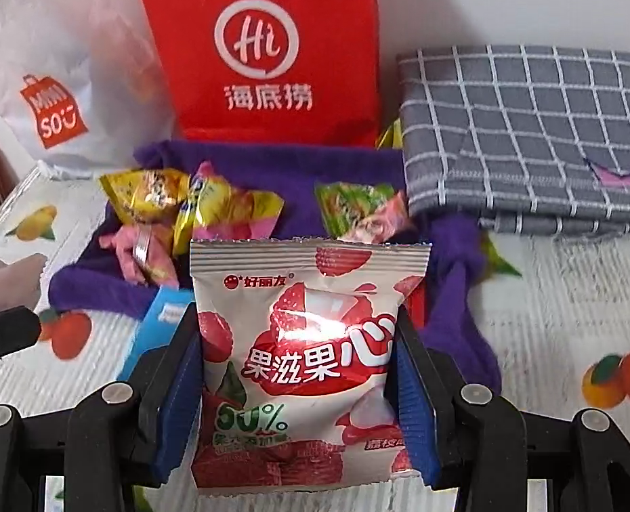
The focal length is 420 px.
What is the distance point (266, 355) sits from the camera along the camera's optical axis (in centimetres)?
10.4

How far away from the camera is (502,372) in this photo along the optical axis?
0.281 m

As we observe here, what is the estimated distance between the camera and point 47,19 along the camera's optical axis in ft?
1.015

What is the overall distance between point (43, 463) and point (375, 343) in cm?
8.3

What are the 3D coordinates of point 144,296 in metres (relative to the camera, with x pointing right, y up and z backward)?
(-0.138, -0.036, -0.320)

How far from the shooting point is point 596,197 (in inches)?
12.82

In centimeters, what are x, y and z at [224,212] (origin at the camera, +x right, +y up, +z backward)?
(-7.7, 3.7, -34.8)

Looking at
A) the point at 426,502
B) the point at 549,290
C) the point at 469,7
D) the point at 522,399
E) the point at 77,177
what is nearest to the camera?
the point at 426,502

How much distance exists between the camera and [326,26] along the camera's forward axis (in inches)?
13.16

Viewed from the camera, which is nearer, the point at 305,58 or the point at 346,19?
the point at 346,19

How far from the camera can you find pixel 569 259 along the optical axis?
0.341 m

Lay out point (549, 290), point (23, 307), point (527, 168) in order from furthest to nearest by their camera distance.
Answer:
point (527, 168) → point (549, 290) → point (23, 307)

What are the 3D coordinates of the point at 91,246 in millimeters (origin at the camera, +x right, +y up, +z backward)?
(-210, 4, -354)

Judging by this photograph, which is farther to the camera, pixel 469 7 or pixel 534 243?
pixel 469 7

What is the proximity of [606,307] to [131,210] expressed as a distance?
0.442 meters

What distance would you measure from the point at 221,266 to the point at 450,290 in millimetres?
233

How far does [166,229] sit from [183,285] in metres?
0.060

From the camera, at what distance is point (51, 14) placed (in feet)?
1.011

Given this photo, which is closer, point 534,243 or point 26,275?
point 26,275

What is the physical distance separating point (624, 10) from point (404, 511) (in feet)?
1.935

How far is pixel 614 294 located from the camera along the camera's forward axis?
0.308 m

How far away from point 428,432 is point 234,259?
63 mm

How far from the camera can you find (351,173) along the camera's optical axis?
425mm
